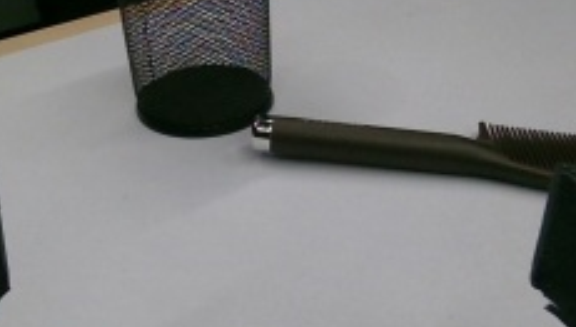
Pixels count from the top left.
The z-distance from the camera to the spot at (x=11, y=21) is 156.9cm.
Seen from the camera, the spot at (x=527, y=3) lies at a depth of 46.8cm.
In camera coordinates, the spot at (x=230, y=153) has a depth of 28.3cm.
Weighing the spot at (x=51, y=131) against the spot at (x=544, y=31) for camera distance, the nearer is the spot at (x=51, y=131).
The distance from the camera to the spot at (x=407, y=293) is 20.6cm.
